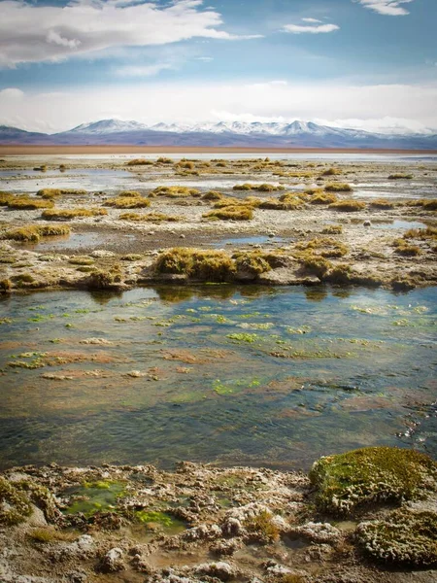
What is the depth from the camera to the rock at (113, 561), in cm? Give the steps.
Opposite edges: (113, 547), (113, 572)
Physical size parallel to the image plane ≈ 27.5 cm
Size in pixels = 572 - 547 = 25 px
Focal length ≈ 490 px
Depth = focal length · physical size / size in pixels = 490 · 27.5 / 25 = 539.0 cm
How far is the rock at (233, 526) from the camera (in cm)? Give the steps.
Opposite edges: (221, 527), (242, 527)
Physical size parallel to the image plane ≈ 26.6 cm
Size in pixels = 242 - 221 = 21 px
Depth = focal length · physical size / size in pixels = 490 · 26.6 / 21 = 620.7 cm
